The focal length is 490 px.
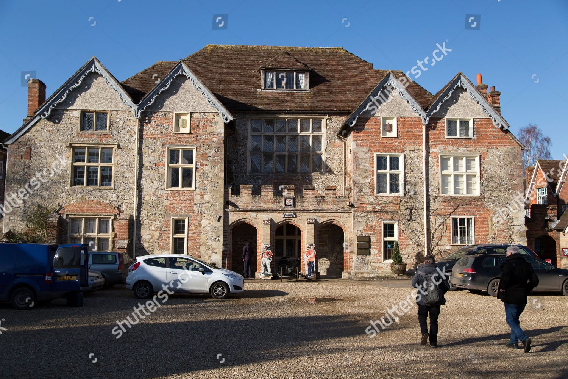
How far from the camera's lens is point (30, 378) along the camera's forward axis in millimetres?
7445

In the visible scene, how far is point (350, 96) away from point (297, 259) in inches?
383

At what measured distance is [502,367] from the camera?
820cm

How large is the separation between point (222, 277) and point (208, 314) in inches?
121

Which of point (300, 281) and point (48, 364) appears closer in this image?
point (48, 364)

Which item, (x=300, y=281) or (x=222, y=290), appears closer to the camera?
(x=222, y=290)

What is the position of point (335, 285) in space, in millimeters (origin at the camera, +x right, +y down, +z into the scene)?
(2206, 4126, 21141)

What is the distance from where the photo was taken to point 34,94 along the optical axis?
86.6 feet

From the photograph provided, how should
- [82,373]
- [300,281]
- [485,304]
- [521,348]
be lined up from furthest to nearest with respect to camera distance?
[300,281] → [485,304] → [521,348] → [82,373]

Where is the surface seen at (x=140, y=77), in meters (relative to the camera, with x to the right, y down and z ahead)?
(-8.17, -6.36, 27.95)

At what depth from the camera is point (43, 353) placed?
8.95m

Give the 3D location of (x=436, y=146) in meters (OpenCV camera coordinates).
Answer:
(7.91, -2.25, 25.53)

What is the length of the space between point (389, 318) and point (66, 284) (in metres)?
9.33

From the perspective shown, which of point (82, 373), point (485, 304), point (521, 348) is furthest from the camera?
point (485, 304)

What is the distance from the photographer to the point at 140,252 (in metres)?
23.9

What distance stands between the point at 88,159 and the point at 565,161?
3456cm

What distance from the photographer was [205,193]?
24.4 m

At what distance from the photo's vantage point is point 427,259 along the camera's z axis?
32.0 feet

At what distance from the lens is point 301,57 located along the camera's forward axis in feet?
100

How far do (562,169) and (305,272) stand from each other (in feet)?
82.4

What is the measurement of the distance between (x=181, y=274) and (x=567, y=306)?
1223 cm

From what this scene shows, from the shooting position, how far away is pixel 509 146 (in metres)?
25.8

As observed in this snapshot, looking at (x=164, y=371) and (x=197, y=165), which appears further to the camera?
(x=197, y=165)
